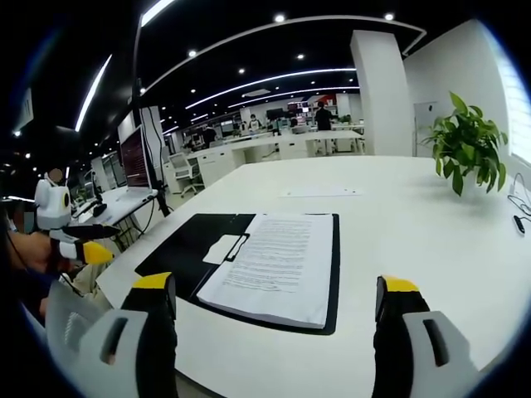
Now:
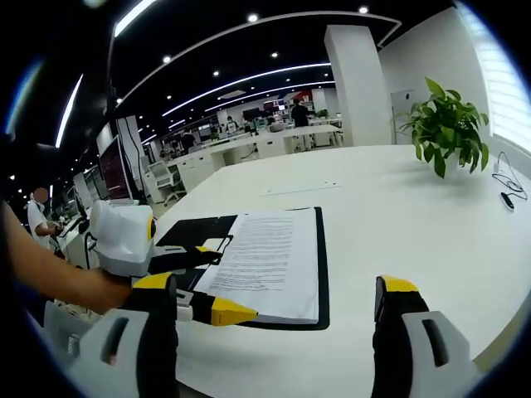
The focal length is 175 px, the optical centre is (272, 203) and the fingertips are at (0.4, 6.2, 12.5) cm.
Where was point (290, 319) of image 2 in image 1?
[299, 321]
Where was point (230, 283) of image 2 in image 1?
[242, 280]
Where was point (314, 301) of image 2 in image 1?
[324, 306]
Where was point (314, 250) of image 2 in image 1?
[328, 256]
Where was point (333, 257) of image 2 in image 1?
[347, 264]
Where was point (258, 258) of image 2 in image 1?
[273, 259]
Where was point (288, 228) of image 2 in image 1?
[305, 232]
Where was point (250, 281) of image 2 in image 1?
[263, 281]
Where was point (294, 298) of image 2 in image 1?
[304, 301]
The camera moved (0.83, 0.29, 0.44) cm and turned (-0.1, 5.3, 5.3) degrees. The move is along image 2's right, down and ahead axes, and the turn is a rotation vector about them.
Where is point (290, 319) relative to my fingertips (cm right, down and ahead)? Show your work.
In image 1: (299, 321)
Lens distortion: too large to triangulate
Depth by eye ≈ 19.5 cm
Right of the camera ≈ 2.5 cm
Down from the camera ≈ 15.4 cm
From the fingertips = (right, down, depth) - fingertips = (2.5, 15.4, 19.5) - (0.4, 6.2, 12.5) = (2.1, 9.2, 7.0) cm
If I closed now, would that point be between the fingertips? no
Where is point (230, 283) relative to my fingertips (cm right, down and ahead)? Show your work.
In image 1: (242, 280)
Lens distortion: small
With the camera's turn undone = (242, 280) rotated by (0.1, -5.3, -5.3) degrees = (233, 284)
Parallax in x = 233 - 230 = 3 px, too small to triangulate
Depth by eye ≈ 27.3 cm
Right of the camera ≈ -7.2 cm
Down from the camera ≈ 13.7 cm
From the fingertips = (right, down, depth) - fingertips = (-7.2, 13.7, 27.3) - (0.4, 6.2, 12.5) = (-7.6, 7.5, 14.8) cm
If I closed now, would that point be between the fingertips? no
